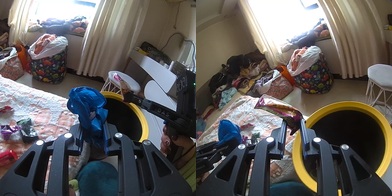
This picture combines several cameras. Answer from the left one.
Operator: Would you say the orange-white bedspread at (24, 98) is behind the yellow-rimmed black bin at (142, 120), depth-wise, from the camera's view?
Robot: no
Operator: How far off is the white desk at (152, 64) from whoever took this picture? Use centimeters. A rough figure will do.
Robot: 70 cm
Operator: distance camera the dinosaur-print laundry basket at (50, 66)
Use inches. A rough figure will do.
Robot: 36 in
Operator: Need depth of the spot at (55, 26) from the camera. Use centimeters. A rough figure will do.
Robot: 92 cm
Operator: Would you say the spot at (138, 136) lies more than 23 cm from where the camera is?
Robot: yes
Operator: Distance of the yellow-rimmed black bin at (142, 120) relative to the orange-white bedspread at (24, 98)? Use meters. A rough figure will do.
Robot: 0.48 m
